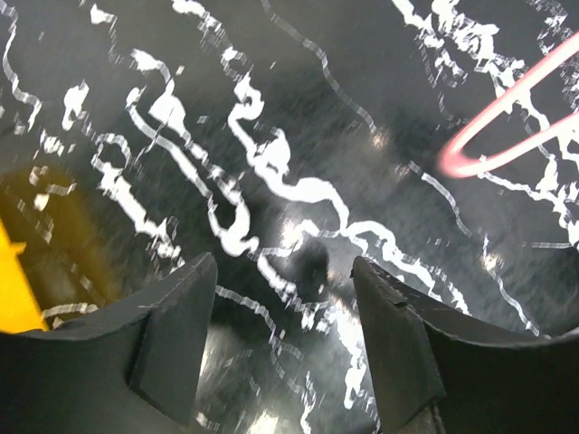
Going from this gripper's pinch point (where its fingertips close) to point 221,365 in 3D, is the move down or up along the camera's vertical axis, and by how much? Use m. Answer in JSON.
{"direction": "down", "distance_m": 0.057}

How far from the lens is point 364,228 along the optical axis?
19.5 centimetres

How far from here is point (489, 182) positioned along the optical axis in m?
0.20

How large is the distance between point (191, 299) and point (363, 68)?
158mm

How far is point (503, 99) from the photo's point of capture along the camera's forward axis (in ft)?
0.68

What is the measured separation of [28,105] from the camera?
0.593 ft

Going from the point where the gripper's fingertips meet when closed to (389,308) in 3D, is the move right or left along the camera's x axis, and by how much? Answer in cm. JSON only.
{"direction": "right", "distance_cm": 3.1}

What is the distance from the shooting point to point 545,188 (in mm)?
206

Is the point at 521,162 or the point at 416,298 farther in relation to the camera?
the point at 521,162

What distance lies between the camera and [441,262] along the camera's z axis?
0.20 meters

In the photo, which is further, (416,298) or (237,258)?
(237,258)

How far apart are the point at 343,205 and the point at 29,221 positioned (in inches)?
6.43

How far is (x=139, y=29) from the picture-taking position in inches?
7.39

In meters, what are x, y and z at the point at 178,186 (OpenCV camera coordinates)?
(-0.059, -0.018, 0.186)

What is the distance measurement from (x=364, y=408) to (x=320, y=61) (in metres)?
0.19

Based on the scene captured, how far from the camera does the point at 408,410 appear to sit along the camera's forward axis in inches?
3.45

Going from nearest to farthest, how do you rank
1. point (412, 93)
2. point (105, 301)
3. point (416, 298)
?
1. point (416, 298)
2. point (105, 301)
3. point (412, 93)

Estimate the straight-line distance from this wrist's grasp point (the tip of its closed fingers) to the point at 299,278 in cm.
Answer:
4.3

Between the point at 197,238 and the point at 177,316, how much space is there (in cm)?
9.1

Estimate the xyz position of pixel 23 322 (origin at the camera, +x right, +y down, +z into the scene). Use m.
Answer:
(-0.114, 0.044, 0.149)

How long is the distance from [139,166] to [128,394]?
140 mm

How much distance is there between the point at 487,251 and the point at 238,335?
0.485 ft

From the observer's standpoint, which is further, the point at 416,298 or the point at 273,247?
the point at 273,247

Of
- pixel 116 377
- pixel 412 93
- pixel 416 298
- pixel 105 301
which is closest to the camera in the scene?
pixel 116 377

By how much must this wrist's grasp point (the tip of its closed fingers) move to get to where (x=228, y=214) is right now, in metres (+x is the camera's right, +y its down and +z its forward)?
(-0.031, -0.022, 0.039)

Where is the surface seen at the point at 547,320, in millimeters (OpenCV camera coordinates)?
(150, 58, 203)

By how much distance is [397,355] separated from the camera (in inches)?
3.80
